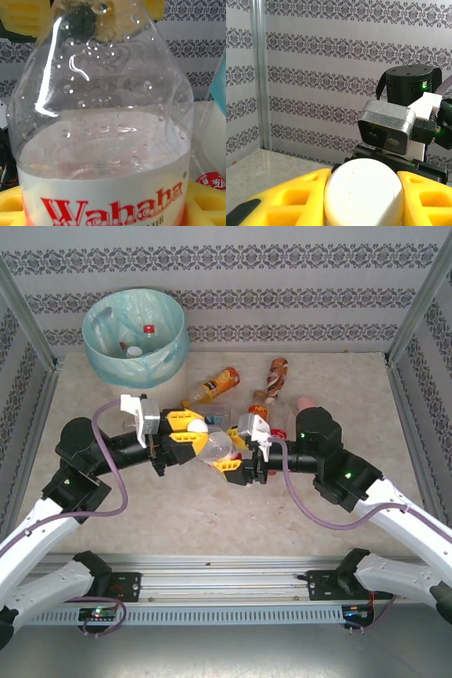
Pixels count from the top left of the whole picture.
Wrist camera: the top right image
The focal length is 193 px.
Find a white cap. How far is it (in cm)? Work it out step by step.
Position in the image: (363, 191)
Opposite edges: (324, 192), (402, 192)
Size in pixels = 402 - 324 = 78 px
Actual size ≈ 2.9 cm
Depth = focal length × actual size / size in pixels = 193 × 2.9 / 78 = 7.2 cm
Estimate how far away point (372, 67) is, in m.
0.72
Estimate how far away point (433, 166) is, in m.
0.19
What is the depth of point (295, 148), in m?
0.91
